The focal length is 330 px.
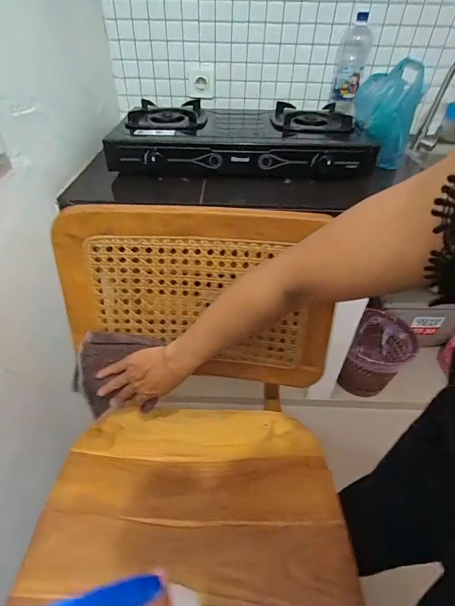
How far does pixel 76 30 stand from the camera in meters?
1.035

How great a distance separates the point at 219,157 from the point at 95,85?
70.9 centimetres

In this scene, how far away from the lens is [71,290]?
44.4cm

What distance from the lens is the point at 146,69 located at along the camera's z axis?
1.076m

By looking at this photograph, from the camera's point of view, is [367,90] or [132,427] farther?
[367,90]

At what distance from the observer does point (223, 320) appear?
37.8cm

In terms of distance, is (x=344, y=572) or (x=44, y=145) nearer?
(x=344, y=572)

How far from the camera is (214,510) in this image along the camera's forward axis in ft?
1.653

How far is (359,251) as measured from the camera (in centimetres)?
23.6

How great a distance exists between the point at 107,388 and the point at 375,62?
1.164 m

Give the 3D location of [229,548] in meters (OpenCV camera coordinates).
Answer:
(0.002, 0.336, 0.468)

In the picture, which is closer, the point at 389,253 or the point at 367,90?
the point at 389,253

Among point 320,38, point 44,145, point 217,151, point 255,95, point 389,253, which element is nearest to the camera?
point 389,253

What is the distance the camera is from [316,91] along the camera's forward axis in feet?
3.464

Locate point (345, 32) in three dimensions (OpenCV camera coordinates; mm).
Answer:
(349, -806, 944)

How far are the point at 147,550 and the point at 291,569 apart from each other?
0.631 ft

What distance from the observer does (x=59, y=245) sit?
0.410m

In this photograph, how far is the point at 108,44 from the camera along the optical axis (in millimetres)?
1033

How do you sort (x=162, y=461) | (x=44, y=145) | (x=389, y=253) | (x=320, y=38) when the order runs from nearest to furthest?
(x=389, y=253)
(x=162, y=461)
(x=44, y=145)
(x=320, y=38)

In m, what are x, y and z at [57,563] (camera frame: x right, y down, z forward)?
(-0.218, 0.333, 0.434)

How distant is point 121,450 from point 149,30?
1.200 metres

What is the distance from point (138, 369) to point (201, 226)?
22.1cm

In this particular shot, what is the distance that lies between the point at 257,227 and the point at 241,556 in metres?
0.440
